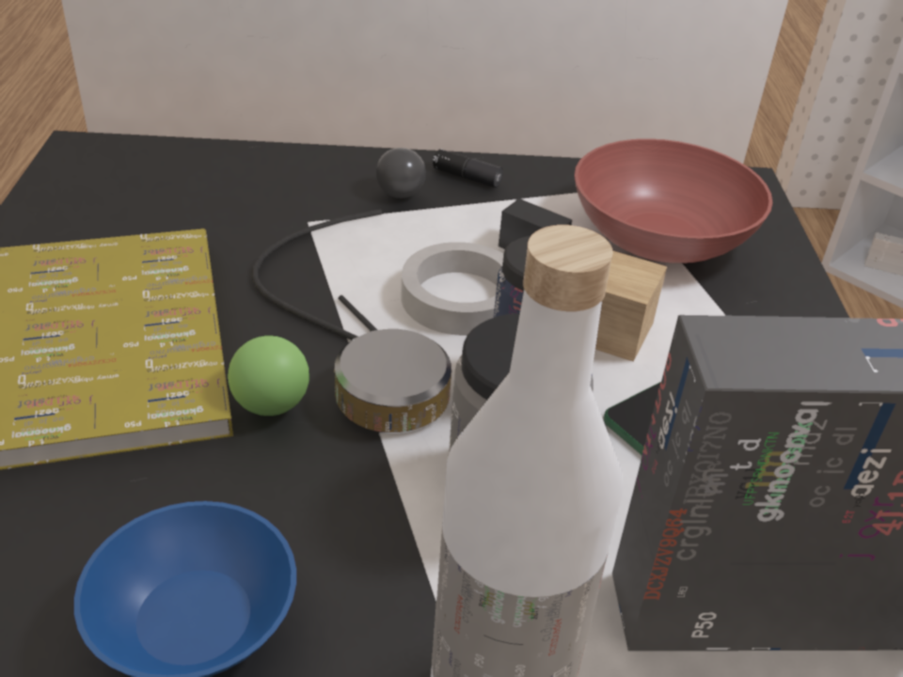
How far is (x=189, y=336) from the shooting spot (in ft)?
2.406

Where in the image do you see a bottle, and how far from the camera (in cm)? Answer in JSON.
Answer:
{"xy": [532, 484], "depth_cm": 37.7}

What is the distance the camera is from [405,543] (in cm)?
61.2

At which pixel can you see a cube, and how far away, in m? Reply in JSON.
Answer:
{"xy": [628, 306], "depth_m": 0.738}

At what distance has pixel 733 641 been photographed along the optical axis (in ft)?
1.828

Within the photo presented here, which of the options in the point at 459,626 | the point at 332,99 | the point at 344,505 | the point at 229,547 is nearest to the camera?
the point at 459,626

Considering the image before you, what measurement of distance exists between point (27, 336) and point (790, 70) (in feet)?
8.866

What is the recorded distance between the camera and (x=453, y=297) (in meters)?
0.820

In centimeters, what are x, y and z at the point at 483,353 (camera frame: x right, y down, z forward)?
(1.9, 0.9, 57.7)

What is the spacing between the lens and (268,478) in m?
0.649

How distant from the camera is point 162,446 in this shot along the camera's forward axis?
2.187 ft

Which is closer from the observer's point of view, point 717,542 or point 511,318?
point 717,542

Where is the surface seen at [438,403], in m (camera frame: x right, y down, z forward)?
(-0.009, 0.047, 0.688)

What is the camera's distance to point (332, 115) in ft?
3.708

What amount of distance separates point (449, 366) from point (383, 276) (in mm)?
168

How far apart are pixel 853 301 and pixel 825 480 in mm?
1658

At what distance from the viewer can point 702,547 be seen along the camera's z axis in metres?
0.501

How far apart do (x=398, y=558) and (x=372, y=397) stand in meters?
0.119

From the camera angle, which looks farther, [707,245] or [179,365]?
[707,245]
